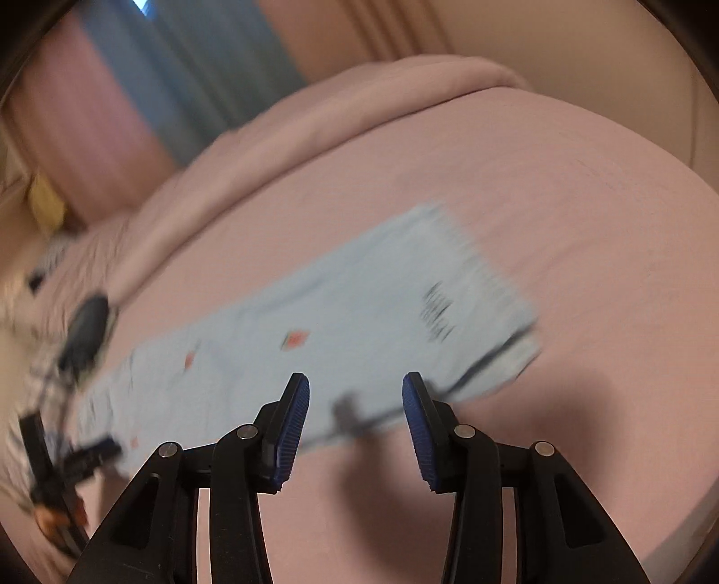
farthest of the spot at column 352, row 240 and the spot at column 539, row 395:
The spot at column 352, row 240.
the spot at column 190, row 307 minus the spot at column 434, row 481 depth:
27.0 centimetres.
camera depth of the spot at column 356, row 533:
10.7 centimetres.
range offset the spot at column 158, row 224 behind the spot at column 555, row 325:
38.9 centimetres.
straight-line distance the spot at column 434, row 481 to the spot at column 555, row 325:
11.7 centimetres.
